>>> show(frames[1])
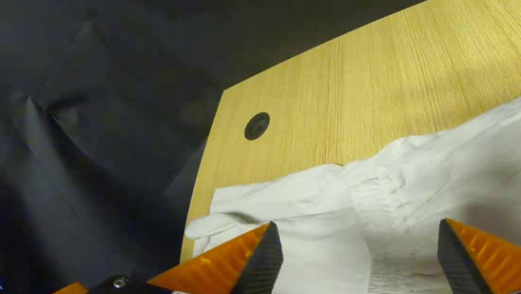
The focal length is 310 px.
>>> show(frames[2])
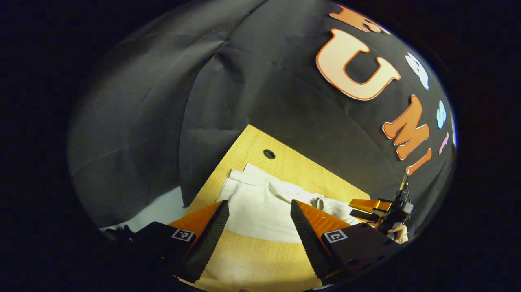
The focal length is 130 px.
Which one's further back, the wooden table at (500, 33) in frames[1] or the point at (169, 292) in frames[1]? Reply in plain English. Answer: The wooden table at (500, 33) in frames[1], by depth.
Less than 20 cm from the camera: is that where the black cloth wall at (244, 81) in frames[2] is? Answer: no
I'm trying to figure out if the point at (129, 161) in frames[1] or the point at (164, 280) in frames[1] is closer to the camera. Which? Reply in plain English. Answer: Pretty sure it's the point at (164, 280) in frames[1].
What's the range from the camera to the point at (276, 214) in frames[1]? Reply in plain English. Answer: About 39 cm from the camera.
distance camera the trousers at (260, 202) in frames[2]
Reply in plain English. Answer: Estimated at 35 cm.
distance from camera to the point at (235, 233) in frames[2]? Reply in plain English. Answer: The camera is 24 cm from the point at (235, 233) in frames[2].
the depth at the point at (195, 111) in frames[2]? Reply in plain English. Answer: Estimated at 46 cm.
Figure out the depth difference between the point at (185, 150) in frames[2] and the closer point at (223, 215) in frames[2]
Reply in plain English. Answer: Around 40 cm, I think.
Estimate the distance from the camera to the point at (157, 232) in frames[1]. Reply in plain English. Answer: Approximately 65 cm.
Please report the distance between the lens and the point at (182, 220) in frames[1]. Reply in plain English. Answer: It's roughly 72 cm from the lens.
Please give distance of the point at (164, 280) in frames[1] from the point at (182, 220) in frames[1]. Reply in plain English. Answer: approx 65 cm
